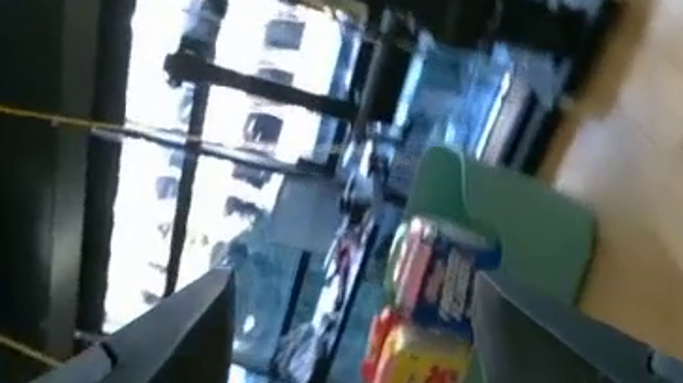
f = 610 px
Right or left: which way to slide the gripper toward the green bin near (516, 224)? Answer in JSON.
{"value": "right"}
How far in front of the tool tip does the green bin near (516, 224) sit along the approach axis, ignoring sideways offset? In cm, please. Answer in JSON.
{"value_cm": 33.6}
